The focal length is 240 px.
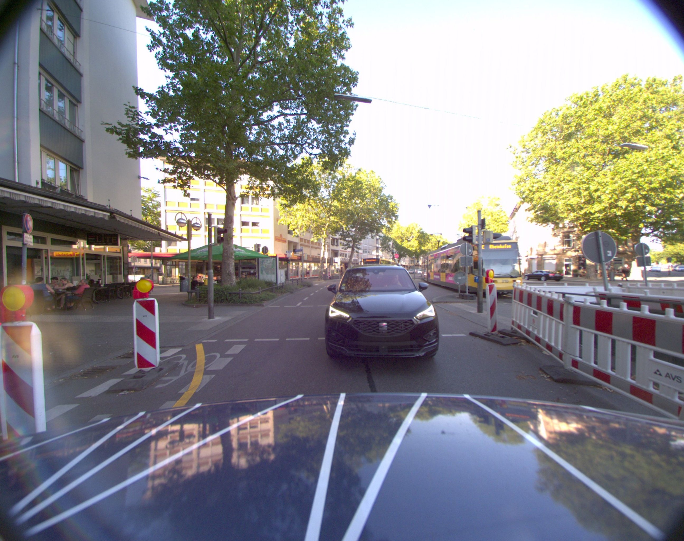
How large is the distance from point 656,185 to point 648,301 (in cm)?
2794

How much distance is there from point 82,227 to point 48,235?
1067 mm

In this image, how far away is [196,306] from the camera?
10243mm

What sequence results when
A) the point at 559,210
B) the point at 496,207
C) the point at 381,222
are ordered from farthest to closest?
the point at 496,207, the point at 381,222, the point at 559,210

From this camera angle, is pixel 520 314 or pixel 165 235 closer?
pixel 520 314

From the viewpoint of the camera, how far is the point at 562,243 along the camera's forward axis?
39145mm

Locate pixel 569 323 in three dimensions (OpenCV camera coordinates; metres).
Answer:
(2.94, 0.65, 3.12)

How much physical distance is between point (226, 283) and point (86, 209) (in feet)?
17.8

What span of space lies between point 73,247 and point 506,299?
1749 cm

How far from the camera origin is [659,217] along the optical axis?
27.9 m

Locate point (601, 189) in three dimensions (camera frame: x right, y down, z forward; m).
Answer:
(25.99, -8.45, 24.19)

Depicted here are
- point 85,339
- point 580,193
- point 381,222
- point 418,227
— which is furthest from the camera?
point 418,227

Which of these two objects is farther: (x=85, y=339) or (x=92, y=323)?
(x=92, y=323)

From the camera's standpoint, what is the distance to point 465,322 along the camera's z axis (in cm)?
722

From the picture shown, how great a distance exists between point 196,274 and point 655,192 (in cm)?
5387

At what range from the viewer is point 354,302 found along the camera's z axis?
4.40 m

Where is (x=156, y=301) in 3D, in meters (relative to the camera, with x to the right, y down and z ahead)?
(-9.96, 1.48, 12.84)

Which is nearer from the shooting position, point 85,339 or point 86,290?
point 85,339

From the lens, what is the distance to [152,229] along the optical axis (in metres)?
11.7

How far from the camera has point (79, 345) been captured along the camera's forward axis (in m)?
5.49

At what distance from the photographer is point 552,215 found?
2673 centimetres

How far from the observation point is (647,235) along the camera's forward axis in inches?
1187

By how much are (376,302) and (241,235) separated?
3047 cm
